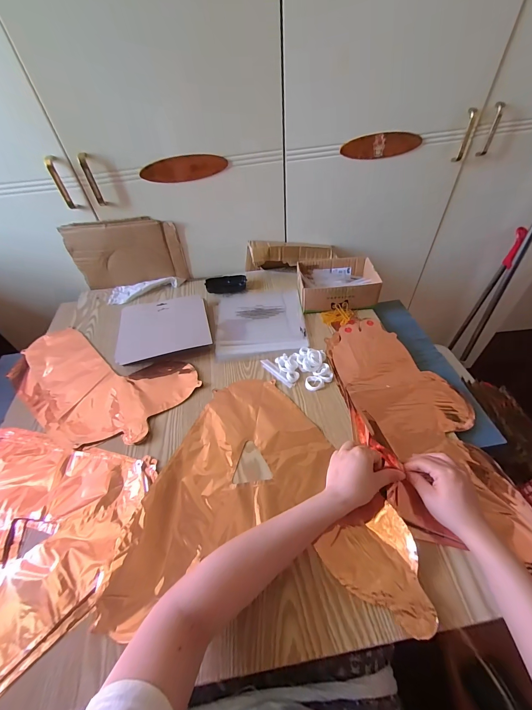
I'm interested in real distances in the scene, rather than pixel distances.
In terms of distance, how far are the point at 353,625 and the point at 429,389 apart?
1.207 feet

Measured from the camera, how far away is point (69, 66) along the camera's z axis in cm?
63.1

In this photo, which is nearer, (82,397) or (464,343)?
(82,397)

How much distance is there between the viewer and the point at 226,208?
0.907 meters

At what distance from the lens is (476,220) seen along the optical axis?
862 mm

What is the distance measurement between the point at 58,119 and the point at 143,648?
895 millimetres

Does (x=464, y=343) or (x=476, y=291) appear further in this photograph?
(x=464, y=343)

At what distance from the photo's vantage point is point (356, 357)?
1.947 ft

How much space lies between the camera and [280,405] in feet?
1.781

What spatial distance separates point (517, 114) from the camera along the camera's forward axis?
70.3 cm

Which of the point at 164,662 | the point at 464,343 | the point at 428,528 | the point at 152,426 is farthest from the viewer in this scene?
the point at 464,343

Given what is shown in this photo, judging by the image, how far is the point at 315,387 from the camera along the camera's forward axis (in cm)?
56.2

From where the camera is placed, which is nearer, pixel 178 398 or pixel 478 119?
pixel 178 398

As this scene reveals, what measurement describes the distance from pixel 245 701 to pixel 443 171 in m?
1.138

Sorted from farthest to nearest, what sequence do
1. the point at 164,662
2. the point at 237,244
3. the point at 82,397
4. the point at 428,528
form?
the point at 237,244, the point at 82,397, the point at 428,528, the point at 164,662

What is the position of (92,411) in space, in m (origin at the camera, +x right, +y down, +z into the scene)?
(-0.330, 0.107, 0.550)

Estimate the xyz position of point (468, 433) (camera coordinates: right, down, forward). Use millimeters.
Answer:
(356, 138, 509)

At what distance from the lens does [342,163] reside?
0.708 meters

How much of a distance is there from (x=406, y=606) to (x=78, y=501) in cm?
47.1

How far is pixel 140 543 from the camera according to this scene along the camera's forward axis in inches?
16.00

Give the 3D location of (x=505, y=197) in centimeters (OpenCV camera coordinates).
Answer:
(67.7, -44.6, 81.7)

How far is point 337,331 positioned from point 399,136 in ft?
1.608

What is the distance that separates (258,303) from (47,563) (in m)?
0.616
